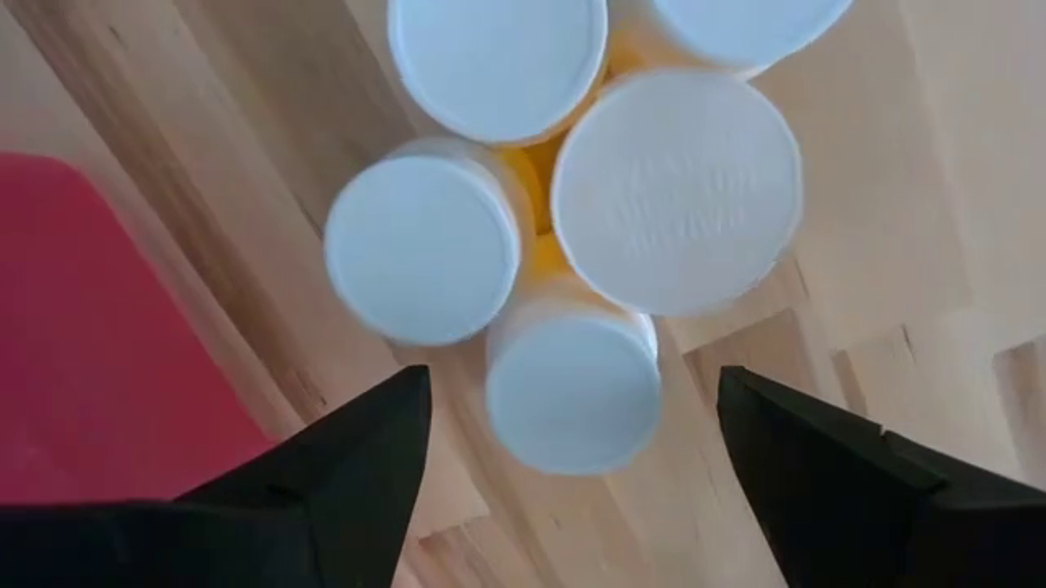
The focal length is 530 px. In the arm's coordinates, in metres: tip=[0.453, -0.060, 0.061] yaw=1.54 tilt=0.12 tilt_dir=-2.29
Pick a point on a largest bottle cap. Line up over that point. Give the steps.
Largest bottle cap: at (677, 190)
Where the gripper would land: (582, 383)
Offset right in the image ≈ 0.016 m
Offset up in the image ≈ 0.041 m
Image right, in the arm's axes = (cos(yaw), sin(yaw)) = (cos(1.54), sin(1.54)) = (0.031, 1.000)
Image up, in the arm's axes = (-sin(yaw), cos(yaw)) = (-1.000, 0.031)
Move = offset right · image right + offset up · image up = 0.016 · (0.031, 1.000) + 0.041 · (-1.000, 0.031) = (-0.041, 0.017) m
New position = tip + move = (0.453, -0.060) + (-0.041, 0.017) = (0.412, -0.043) m
Length of the move = √((-0.041)² + 0.017²) = 0.044 m
Lined up already (within 0.02 m)? 0.044 ≥ 0.02, so no
